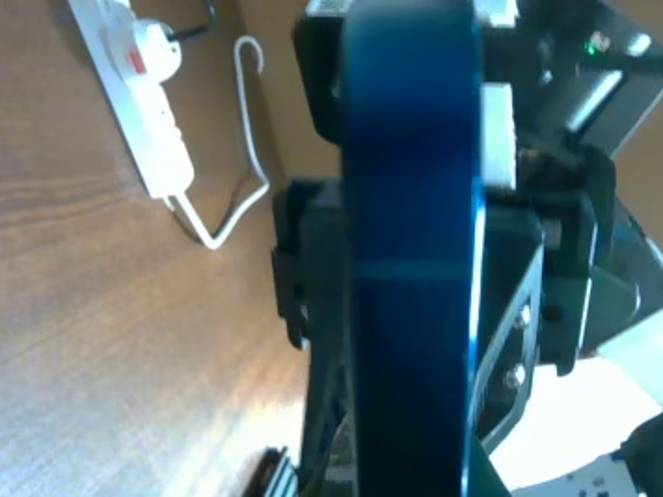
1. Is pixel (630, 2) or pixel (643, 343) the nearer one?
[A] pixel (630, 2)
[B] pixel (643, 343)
[B]
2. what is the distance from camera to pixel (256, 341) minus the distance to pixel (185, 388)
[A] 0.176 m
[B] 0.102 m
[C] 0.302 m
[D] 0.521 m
[A]
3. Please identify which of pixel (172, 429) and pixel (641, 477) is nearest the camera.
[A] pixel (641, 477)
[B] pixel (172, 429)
[A]
